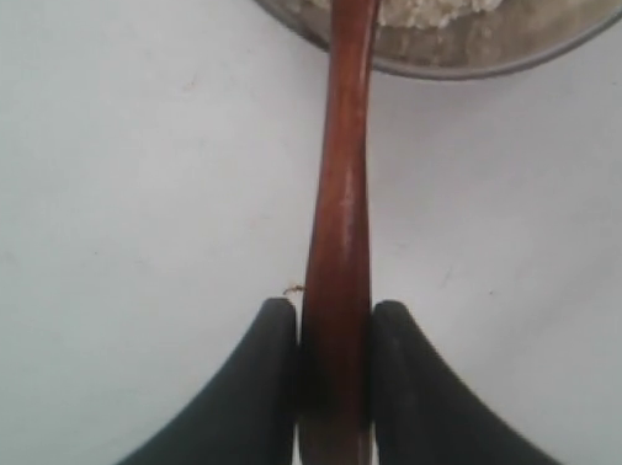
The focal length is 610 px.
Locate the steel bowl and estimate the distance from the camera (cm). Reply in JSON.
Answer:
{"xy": [503, 55], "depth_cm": 13.1}

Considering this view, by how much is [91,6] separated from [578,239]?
200 mm

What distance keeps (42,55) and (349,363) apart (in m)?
0.115

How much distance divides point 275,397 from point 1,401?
0.142 m

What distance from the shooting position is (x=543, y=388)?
0.280 metres

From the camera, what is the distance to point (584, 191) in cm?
24.0

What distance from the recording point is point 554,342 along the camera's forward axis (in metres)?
0.270

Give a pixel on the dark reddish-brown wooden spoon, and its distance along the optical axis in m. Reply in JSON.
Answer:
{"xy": [343, 188], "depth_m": 0.111}

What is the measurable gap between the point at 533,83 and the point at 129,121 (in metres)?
0.137

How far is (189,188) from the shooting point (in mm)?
187

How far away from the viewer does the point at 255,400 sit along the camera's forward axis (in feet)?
0.278

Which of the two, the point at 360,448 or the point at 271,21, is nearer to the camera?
the point at 360,448

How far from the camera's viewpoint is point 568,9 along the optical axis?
0.445ft

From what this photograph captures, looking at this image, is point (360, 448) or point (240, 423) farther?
point (360, 448)

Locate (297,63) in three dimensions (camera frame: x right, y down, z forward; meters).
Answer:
(-0.004, -0.051, 0.182)

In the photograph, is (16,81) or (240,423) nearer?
(240,423)

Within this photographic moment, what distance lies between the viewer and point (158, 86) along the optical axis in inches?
6.80

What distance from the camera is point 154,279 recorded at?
195 millimetres

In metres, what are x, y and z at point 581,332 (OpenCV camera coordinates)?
(0.122, 0.045, 0.273)
